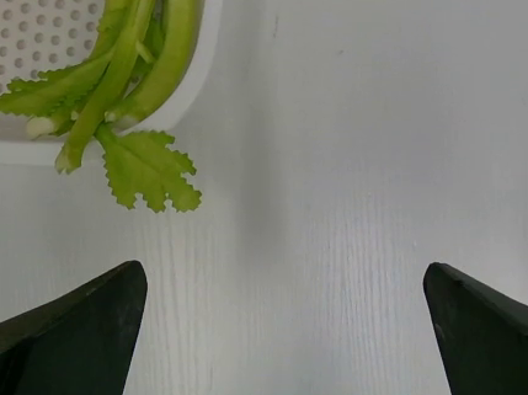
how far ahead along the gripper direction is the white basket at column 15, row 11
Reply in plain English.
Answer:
The white basket lies ahead of the gripper tips, along the gripper axis, by 21.5 centimetres.
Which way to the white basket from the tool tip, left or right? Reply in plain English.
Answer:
Relative to the end effector, the white basket falls on the left.
